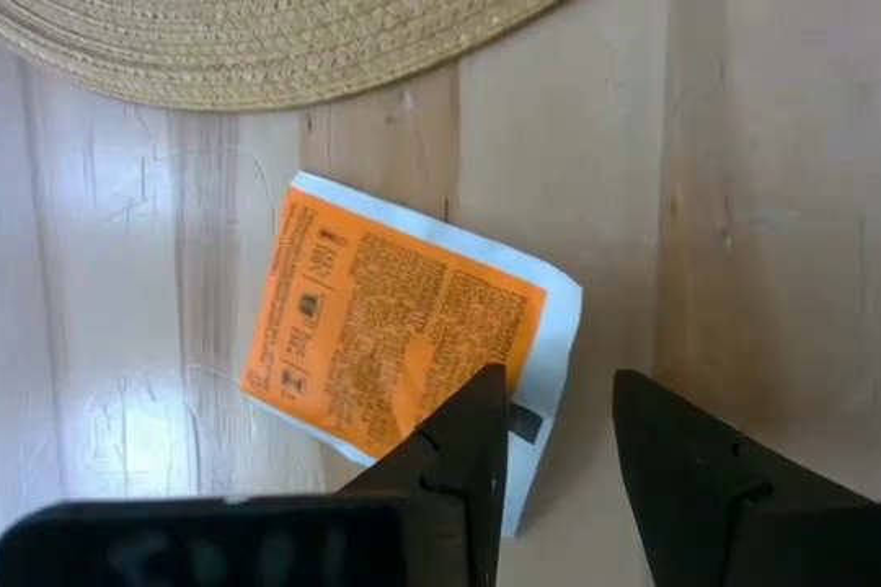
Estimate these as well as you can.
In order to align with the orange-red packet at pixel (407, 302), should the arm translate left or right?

My answer: left.

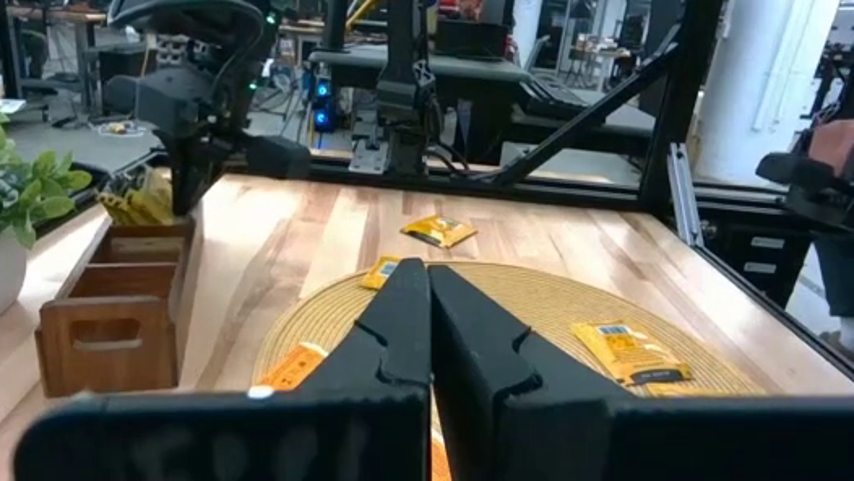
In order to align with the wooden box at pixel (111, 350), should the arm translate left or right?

My answer: left.

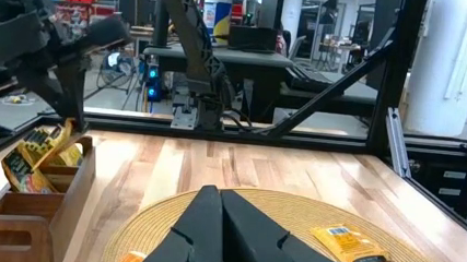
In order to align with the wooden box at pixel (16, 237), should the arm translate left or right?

My answer: left.

